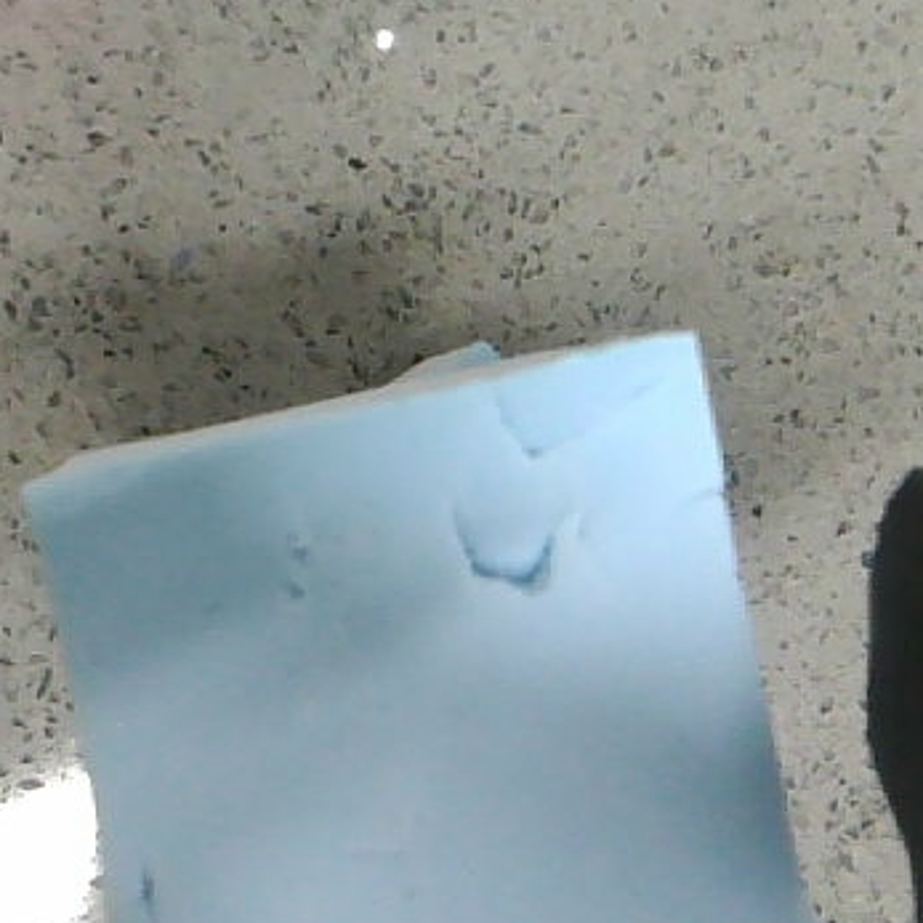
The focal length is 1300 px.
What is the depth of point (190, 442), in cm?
11.0
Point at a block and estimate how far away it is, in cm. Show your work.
Position in the image: (424, 727)
Endpoints: (98, 803), (754, 664)
Apparent size = sqrt((754 - 98)^2 + (803 - 664)^2) = 671 px
Actual size: about 5.6 cm
Distance = focal length * actual size / apparent size = 1300 * 5.6 / 671 = 10.8 cm
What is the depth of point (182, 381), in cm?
22.5
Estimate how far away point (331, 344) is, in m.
0.230
